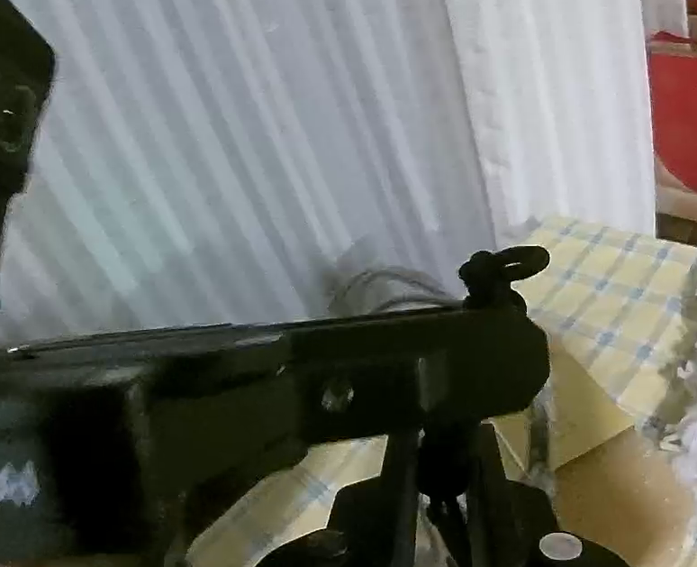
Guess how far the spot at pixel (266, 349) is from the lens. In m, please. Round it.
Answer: Approx. 0.07 m
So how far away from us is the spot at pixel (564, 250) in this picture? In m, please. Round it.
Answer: Approx. 0.41 m
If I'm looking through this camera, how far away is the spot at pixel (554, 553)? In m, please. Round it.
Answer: Approx. 0.07 m
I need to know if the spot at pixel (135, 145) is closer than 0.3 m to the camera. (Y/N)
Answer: N
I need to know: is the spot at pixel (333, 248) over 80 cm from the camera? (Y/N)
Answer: N
